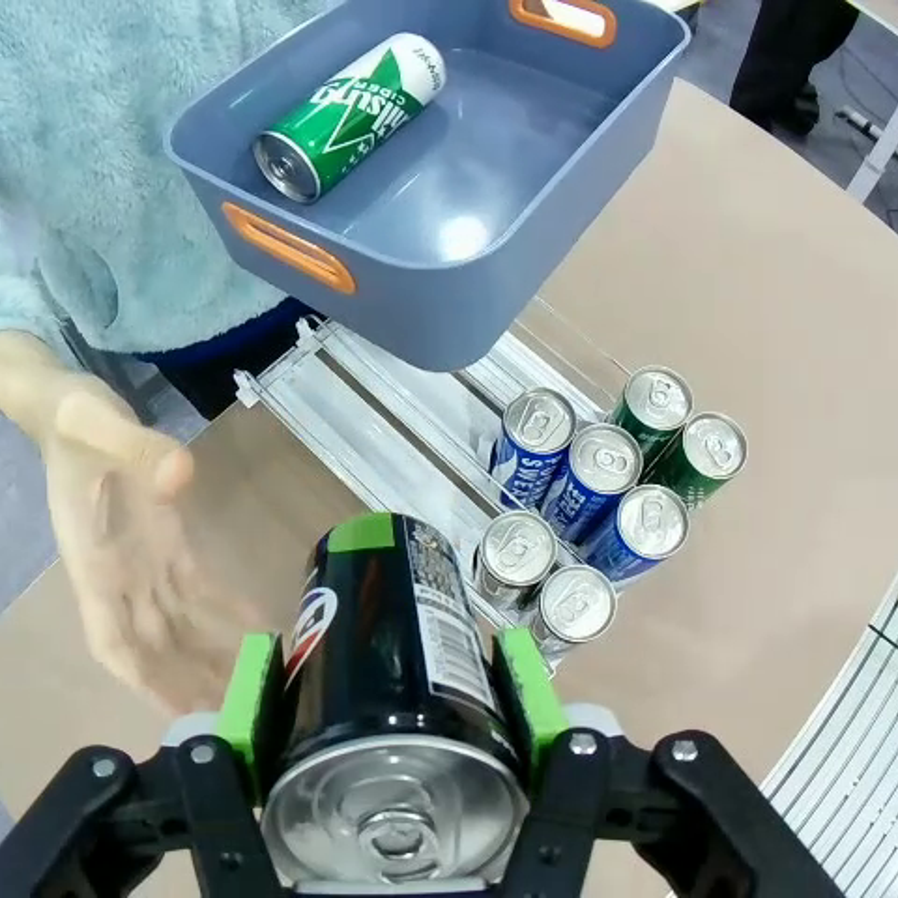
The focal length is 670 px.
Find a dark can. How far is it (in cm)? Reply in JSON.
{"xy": [395, 790], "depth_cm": 10.1}
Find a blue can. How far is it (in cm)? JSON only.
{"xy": [603, 466], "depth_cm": 44.3}
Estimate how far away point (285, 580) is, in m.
0.568
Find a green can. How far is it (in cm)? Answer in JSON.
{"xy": [365, 101], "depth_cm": 35.6}
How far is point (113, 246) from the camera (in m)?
0.512
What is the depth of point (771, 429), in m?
0.596
